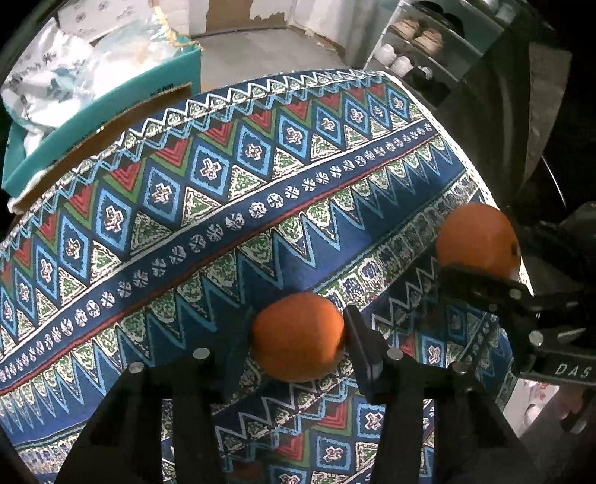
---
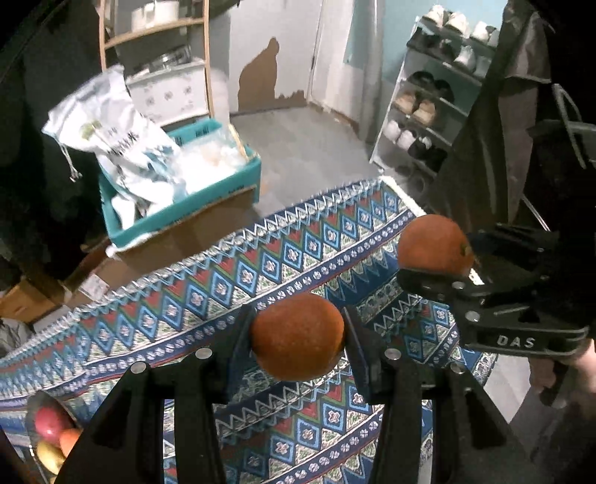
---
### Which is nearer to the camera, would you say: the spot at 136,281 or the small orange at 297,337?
The nearer to the camera, of the spot at 136,281 and the small orange at 297,337, is the small orange at 297,337.

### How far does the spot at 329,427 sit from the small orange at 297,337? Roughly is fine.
As the crow flies, the small orange at 297,337 to the spot at 329,427 is 20 centimetres.

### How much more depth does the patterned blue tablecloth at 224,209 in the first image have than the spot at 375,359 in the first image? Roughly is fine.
Behind the spot at 375,359 in the first image, at a greater camera distance, sits the patterned blue tablecloth at 224,209 in the first image, by 7 centimetres.

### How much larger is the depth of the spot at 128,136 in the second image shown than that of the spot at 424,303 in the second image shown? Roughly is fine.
The depth gap between the spot at 424,303 in the second image shown and the farther spot at 128,136 in the second image shown is 5 centimetres.

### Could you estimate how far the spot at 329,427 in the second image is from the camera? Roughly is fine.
Seen from the camera, the spot at 329,427 in the second image lies at a depth of 20 centimetres.

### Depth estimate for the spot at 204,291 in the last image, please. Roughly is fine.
The distance from the camera to the spot at 204,291 in the last image is 27 centimetres.

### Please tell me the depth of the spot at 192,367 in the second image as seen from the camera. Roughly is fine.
The spot at 192,367 in the second image is at a depth of 7 centimetres.

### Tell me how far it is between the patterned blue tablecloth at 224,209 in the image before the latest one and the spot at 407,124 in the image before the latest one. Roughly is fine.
A string stretched from the patterned blue tablecloth at 224,209 in the image before the latest one to the spot at 407,124 in the image before the latest one would measure 21 centimetres.

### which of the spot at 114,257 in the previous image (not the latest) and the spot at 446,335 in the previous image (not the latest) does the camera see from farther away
Comparing how far the spot at 114,257 in the previous image (not the latest) and the spot at 446,335 in the previous image (not the latest) are from the camera, the farther is the spot at 446,335 in the previous image (not the latest).

